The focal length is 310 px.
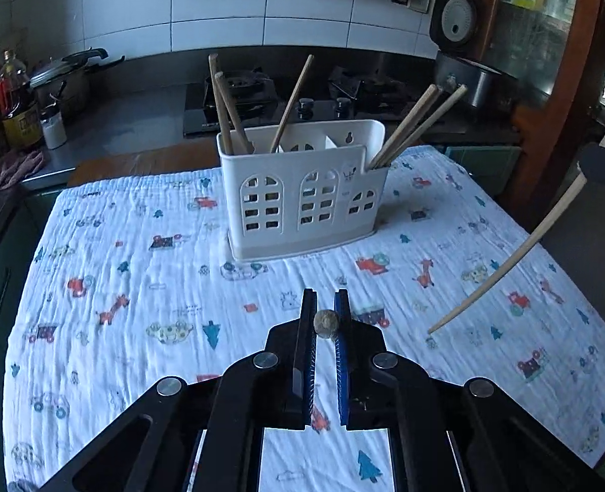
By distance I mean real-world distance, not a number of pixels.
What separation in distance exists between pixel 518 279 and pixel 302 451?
1.176 feet

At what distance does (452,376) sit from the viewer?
0.888 ft

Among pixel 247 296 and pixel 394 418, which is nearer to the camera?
pixel 394 418

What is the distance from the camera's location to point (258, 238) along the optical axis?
0.354 meters

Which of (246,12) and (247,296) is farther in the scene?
(246,12)

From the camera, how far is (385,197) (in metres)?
0.484

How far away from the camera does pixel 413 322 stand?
31.9 cm

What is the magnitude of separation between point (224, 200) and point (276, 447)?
13.42 inches

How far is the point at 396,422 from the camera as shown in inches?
2.62

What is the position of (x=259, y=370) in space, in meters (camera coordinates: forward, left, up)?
(0.079, 0.012, -0.034)

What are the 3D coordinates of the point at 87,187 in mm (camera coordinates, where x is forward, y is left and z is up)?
(455, 387, 93)

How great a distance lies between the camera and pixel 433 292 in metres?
0.347

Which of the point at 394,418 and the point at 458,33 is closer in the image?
the point at 394,418

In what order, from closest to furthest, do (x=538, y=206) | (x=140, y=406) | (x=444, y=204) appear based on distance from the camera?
(x=140, y=406)
(x=444, y=204)
(x=538, y=206)

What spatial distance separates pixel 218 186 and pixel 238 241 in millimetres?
165

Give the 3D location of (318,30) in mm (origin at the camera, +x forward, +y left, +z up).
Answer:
(944, -46, 780)

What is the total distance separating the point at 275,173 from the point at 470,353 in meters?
0.279

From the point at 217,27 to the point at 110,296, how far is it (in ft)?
3.122

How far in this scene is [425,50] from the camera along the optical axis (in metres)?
1.095

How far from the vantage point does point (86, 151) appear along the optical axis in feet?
1.887

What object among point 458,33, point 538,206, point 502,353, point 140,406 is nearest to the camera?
point 140,406

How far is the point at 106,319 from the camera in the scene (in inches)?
11.51

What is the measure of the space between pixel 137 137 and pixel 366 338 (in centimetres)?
72.9
